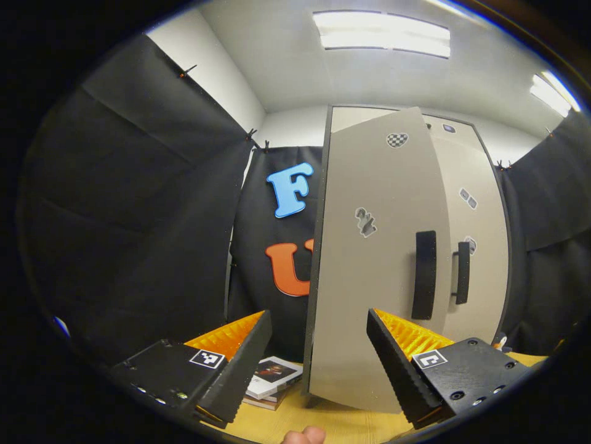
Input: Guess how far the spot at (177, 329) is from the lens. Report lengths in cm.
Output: 59.3 cm.
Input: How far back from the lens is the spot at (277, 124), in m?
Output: 2.199 m.
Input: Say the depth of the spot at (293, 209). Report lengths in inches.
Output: 41.4 in.
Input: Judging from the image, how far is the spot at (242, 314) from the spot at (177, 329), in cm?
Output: 36.9 cm.
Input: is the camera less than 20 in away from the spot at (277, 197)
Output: No.
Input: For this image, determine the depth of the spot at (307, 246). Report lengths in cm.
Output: 95.5 cm.
